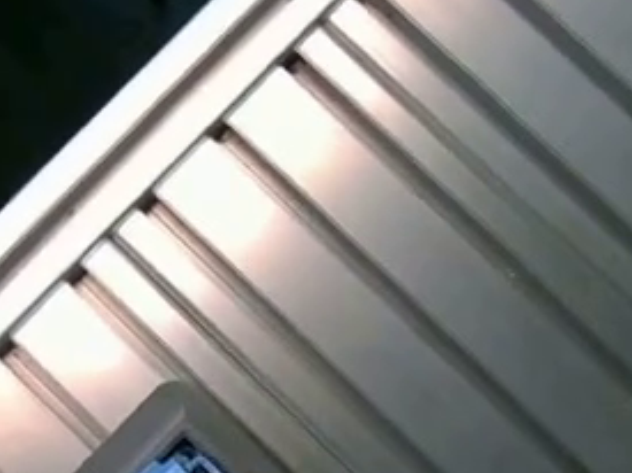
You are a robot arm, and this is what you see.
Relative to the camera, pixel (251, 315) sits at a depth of 349 millimeters.
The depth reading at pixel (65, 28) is 1155 millimeters.
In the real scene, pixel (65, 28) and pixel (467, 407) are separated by 943 millimeters, point to point.
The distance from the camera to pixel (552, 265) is 368 millimeters.
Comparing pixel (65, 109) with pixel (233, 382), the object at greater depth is pixel (65, 109).
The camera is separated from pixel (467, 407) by 354 millimeters.
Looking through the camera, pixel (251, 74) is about 364 millimeters away.
